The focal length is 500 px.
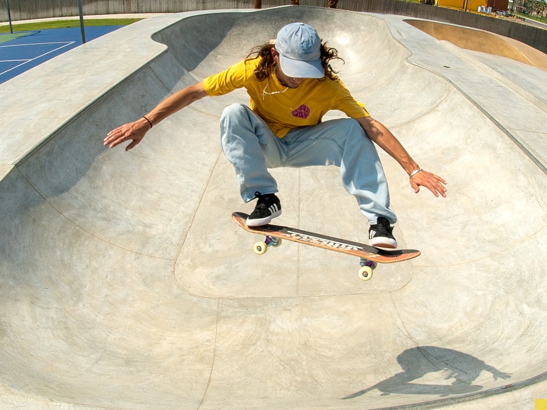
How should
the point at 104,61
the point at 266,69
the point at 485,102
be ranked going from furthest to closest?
the point at 104,61 > the point at 485,102 > the point at 266,69

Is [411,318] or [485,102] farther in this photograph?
[485,102]

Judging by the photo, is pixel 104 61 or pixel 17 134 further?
pixel 104 61

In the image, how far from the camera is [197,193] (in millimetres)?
9695

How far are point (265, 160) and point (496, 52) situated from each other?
86.4 feet

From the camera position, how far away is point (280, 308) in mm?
6910

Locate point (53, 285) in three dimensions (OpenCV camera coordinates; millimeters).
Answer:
(-2838, 1035, 6483)

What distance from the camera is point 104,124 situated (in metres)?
9.32

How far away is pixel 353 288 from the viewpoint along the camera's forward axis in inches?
292

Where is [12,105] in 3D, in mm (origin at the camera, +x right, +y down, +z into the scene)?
(-4858, -1856, 9359)

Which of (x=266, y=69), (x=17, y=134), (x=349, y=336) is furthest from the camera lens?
(x=17, y=134)

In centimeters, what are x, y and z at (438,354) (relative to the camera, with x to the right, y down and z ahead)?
(199, 180, 593)

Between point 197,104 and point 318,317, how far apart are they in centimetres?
787

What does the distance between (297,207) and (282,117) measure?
194 inches

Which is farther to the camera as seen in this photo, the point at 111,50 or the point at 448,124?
the point at 111,50

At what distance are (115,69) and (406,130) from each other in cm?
684

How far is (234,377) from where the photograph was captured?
552 cm

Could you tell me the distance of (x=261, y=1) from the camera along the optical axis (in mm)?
31177

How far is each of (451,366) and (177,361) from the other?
3141mm

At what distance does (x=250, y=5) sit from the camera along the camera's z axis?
36690 mm

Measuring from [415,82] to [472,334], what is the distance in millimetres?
8508

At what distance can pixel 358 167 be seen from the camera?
4371 millimetres

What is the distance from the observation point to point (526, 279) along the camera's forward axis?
6659 mm
